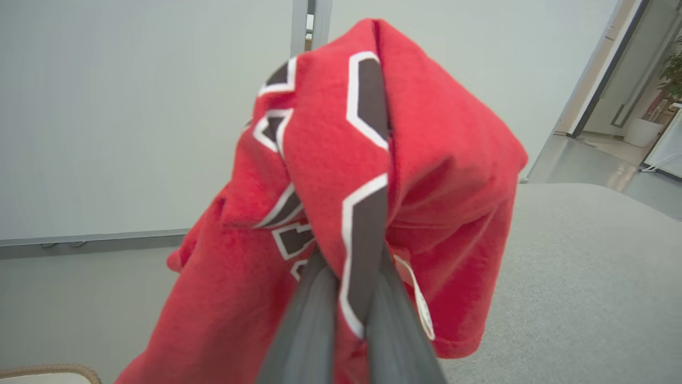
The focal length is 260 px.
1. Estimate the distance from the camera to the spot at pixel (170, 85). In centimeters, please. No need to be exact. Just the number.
57
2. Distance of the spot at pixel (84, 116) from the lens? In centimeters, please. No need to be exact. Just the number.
54
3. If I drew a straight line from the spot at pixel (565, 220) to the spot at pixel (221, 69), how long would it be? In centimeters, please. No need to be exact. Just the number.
80
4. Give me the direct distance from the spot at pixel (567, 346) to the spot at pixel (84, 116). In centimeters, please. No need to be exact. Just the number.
91
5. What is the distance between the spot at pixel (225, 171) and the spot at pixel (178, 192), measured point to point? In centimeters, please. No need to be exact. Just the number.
14
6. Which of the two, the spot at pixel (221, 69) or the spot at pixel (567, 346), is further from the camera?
spot at pixel (221, 69)
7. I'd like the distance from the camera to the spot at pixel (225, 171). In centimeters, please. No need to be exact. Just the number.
71
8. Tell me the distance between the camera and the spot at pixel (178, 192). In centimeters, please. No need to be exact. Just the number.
70
